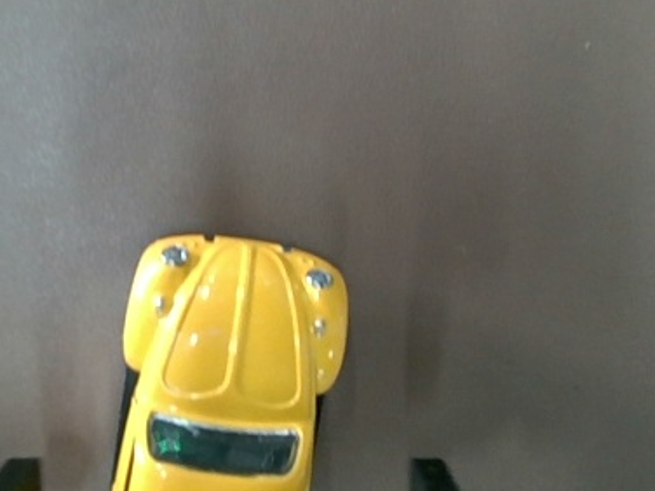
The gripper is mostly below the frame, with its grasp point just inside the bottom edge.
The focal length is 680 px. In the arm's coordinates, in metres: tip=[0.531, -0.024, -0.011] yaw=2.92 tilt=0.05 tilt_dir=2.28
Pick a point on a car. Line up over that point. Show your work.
Car: at (227, 457)
Going straight down, the gripper lands at: (227, 475)
Offset right in the picture ≈ 0.001 m
Offset up in the picture ≈ 0.021 m
Picture right, in the arm's axes = (cos(yaw), sin(yaw)) = (cos(2.92), sin(2.92)) = (-0.976, 0.220)
Picture up, in the arm's axes = (-sin(yaw), cos(yaw)) = (-0.220, -0.976)
Move = offset right · picture right + offset up · picture up = 0.001 · (-0.976, 0.220) + 0.021 · (-0.220, -0.976) = (-0.006, -0.020) m
Goal = tip + move = (0.531, -0.024) + (-0.006, -0.020) = (0.525, -0.044) m
Length of the move = √((-0.006)² + (-0.020)²) = 0.021 m
Lined up before moving (within 0.02 m)? 0.021 ≥ 0.02, so no
